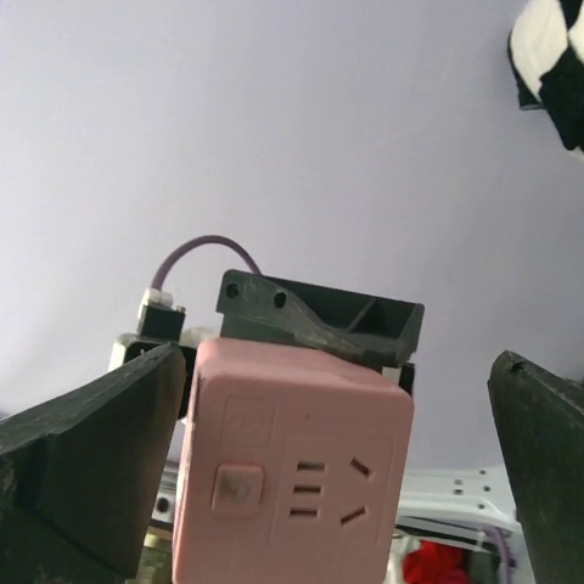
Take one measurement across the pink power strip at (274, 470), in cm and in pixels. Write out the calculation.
Real span ≈ 5.7 cm
Edge pixels: (181, 458), (399, 486)
Apparent span = √((399 − 181)² + (486 − 458)²) = 220 px
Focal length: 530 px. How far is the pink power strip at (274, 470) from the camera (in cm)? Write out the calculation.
Distance from the camera = focal length × real span / apparent span = 530 × 5.7 / 220 = 13.7 cm
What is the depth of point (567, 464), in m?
0.099
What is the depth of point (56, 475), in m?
0.085
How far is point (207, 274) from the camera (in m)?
0.786
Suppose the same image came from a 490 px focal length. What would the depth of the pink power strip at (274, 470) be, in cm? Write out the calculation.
Distance from the camera = focal length × real span / apparent span = 490 × 5.7 / 220 = 12.7 cm
